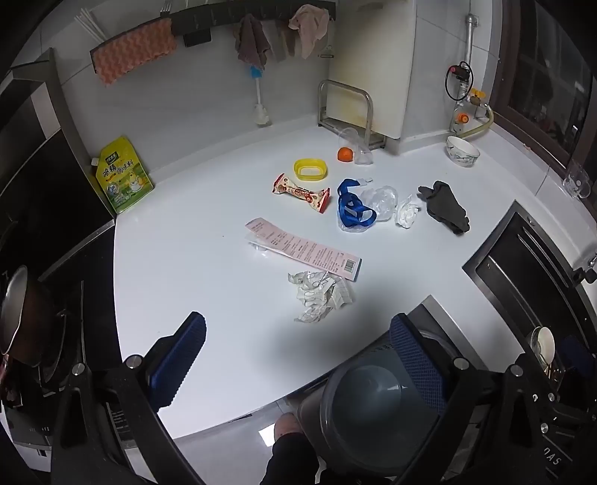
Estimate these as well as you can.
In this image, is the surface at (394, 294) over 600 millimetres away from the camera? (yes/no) no
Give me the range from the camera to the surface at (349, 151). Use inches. 20.1 inches
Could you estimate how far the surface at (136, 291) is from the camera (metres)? 0.329 metres
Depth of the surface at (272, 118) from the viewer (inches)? 22.9 inches
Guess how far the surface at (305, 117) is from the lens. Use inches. 24.8 inches
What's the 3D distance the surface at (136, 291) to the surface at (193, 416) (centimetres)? 23.8 centimetres
